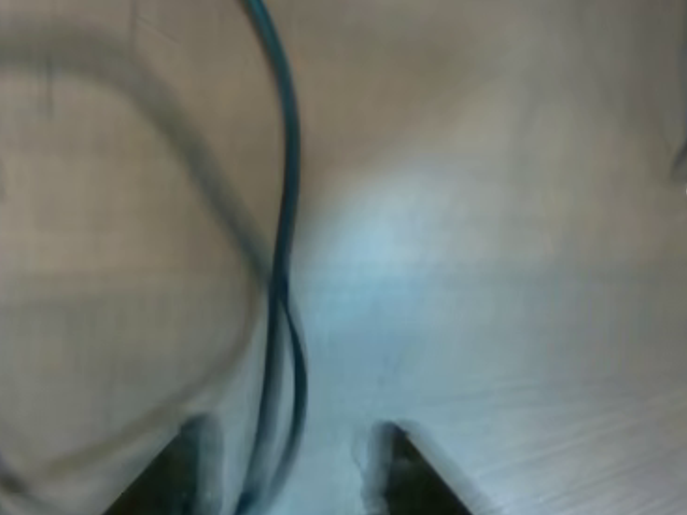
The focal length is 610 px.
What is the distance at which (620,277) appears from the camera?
0.448 m

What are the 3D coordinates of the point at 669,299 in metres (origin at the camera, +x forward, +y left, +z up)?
(0.497, -0.257, -0.033)

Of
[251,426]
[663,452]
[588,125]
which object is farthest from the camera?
[663,452]

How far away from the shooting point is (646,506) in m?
0.499

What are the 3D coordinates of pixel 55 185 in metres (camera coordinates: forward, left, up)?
(0.206, 0.102, 0.025)

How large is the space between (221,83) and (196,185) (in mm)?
43

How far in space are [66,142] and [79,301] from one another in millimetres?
57

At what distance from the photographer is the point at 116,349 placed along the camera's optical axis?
0.225m

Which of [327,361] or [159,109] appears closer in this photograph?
[159,109]

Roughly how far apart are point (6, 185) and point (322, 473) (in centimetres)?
18.9

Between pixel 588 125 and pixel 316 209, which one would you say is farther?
pixel 588 125

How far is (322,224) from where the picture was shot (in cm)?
28.0

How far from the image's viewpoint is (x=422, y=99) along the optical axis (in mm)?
313

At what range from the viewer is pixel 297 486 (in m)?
0.284

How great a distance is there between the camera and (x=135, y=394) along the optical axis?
0.757 ft

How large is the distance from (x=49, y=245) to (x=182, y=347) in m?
0.066

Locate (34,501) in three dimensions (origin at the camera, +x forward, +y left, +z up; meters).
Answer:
(0.211, 0.110, -0.087)

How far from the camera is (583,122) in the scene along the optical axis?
0.405 m

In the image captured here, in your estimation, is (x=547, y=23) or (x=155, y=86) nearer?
(x=155, y=86)

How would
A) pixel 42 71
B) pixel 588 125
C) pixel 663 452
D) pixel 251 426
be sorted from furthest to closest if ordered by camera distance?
pixel 663 452 → pixel 588 125 → pixel 251 426 → pixel 42 71

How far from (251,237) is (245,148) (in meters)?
0.038

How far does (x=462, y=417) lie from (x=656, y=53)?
312mm

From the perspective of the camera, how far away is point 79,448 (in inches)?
8.63
